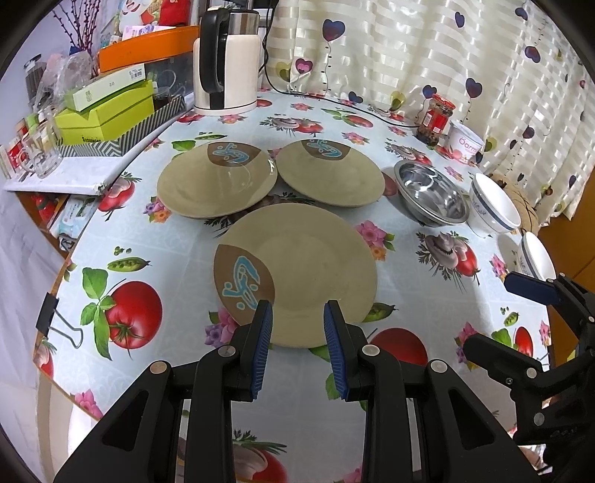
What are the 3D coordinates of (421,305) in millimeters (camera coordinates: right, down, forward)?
(131, 58, 209)

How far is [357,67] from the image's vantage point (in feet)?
1.441

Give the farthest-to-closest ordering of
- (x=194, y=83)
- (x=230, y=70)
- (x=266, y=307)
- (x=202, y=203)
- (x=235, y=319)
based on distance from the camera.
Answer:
(x=194, y=83)
(x=230, y=70)
(x=202, y=203)
(x=235, y=319)
(x=266, y=307)

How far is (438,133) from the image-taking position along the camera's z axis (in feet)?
1.448

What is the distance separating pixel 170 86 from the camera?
0.403 m

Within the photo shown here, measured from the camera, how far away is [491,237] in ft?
0.984

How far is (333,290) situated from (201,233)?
14.4cm

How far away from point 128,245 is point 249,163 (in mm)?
183

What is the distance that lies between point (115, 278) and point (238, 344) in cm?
18.7

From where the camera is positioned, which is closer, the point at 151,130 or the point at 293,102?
the point at 151,130

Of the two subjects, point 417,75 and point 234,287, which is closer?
point 234,287

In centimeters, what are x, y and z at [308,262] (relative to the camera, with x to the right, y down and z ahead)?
(1.2, 1.2, 21.8)

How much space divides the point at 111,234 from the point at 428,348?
0.369 meters

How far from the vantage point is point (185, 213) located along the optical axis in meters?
0.216

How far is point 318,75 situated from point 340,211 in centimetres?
47.5

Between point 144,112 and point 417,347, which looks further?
point 144,112

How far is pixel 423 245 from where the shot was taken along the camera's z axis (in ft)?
0.847

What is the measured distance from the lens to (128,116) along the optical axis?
0.976ft

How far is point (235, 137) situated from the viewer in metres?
0.343

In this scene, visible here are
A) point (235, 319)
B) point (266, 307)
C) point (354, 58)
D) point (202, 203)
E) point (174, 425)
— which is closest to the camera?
point (174, 425)

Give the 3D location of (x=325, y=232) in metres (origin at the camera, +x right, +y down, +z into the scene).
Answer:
(0.030, -0.018, 0.237)

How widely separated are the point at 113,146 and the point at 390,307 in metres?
0.477

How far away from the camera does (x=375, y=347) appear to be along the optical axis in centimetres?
7.9
